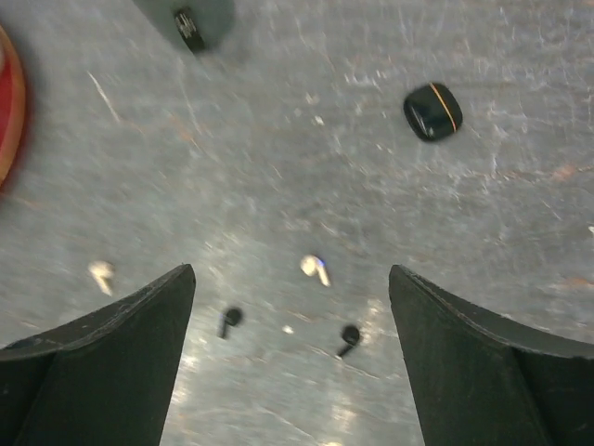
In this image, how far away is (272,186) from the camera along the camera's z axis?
35.5cm

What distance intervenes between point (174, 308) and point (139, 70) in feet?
1.13

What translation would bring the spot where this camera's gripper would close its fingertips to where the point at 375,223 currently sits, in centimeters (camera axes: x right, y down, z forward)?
(7.7, -2.1, 19.2)

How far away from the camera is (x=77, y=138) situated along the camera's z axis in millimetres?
383

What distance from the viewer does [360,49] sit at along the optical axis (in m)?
0.36

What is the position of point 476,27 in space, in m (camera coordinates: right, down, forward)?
(0.178, -0.192, 0.352)

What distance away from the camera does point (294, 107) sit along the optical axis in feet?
1.19

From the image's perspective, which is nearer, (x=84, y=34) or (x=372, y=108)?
(x=372, y=108)

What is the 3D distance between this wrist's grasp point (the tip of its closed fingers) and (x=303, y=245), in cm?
19.7

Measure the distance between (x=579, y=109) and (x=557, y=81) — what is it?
0.108 feet

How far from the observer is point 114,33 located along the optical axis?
1.286ft

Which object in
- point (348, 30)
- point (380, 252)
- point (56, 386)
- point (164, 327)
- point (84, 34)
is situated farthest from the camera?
point (84, 34)

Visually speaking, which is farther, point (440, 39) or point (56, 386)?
point (440, 39)

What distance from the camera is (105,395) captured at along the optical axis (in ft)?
0.27

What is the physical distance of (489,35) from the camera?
350 mm

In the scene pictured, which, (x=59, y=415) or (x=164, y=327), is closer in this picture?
(x=59, y=415)

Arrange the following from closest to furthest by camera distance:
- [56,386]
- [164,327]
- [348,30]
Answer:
[56,386]
[164,327]
[348,30]

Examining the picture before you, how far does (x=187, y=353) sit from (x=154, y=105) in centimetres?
25.4

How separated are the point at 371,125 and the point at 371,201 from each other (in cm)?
7.4

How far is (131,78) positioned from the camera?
38.4cm

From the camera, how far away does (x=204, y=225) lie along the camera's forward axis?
358 millimetres

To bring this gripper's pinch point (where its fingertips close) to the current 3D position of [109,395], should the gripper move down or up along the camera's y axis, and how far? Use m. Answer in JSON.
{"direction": "down", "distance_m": 0.019}

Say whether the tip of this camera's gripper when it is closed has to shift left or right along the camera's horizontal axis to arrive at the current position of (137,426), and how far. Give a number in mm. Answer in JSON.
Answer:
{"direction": "left", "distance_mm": 41}

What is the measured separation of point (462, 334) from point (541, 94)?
35.1 cm

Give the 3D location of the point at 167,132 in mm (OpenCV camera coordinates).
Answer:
(-132, -94, 373)

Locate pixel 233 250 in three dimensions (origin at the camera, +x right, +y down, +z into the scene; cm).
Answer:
(-6.0, 2.6, 35.2)

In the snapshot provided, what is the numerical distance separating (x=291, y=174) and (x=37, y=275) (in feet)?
0.93
